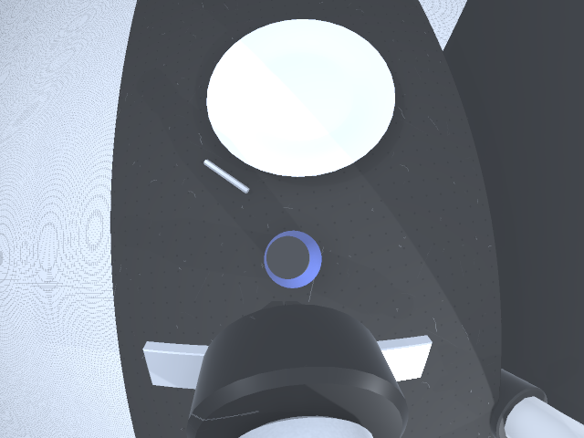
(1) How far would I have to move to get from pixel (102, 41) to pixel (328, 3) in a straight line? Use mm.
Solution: roughly 1574 millimetres
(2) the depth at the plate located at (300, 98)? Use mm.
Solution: roughly 384 millimetres
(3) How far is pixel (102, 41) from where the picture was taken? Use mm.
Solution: roughly 1323 millimetres
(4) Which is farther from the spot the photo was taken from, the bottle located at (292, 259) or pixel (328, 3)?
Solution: pixel (328, 3)
